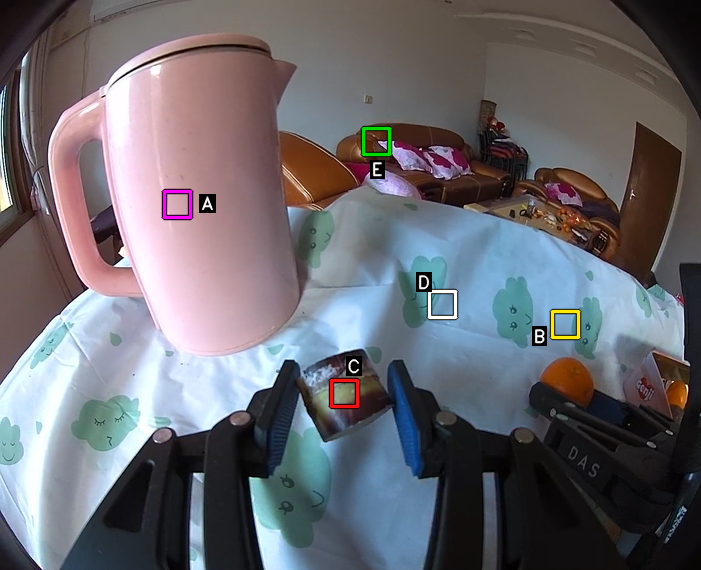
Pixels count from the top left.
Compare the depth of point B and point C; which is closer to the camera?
point C
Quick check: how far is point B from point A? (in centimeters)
32.5
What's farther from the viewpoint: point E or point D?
point E
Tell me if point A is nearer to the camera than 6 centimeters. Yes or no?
no
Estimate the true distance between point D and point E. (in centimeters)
241.0
